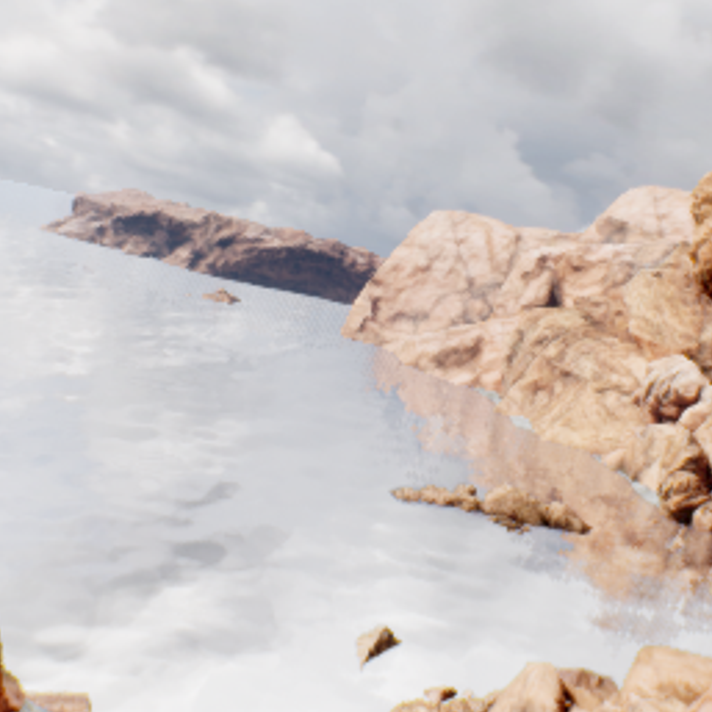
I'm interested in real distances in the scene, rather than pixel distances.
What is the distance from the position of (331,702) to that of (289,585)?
12.0m

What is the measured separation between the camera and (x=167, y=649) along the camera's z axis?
45421 millimetres

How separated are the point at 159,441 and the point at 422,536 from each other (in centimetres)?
2446

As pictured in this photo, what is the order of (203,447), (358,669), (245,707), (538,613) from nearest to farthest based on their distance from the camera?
(245,707), (358,669), (538,613), (203,447)

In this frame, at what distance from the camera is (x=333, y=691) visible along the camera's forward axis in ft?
147

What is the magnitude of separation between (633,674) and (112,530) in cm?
3363

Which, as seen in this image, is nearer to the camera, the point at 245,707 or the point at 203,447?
the point at 245,707

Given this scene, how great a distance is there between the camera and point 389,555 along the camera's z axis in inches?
2494

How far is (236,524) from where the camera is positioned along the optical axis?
2479 inches

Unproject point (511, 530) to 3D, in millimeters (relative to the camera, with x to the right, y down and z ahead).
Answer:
(12825, 13777, 73979)

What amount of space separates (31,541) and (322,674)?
19.5 meters

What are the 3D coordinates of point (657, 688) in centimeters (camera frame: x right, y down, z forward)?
(1178, 1262, 3564)

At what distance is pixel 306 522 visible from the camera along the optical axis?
66231mm

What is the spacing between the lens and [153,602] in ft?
163

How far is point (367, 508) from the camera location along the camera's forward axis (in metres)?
72.1

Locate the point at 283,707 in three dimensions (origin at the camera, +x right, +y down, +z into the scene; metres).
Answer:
(-3.12, 15.60, 42.60)

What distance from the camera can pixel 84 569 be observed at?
51917 mm

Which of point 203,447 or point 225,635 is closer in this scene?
point 225,635

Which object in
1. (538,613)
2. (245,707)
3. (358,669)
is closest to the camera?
(245,707)

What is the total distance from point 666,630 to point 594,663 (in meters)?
9.72

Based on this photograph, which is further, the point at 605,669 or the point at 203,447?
the point at 203,447

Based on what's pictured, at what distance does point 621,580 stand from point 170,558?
33.9 meters

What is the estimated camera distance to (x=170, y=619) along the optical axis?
48.4m
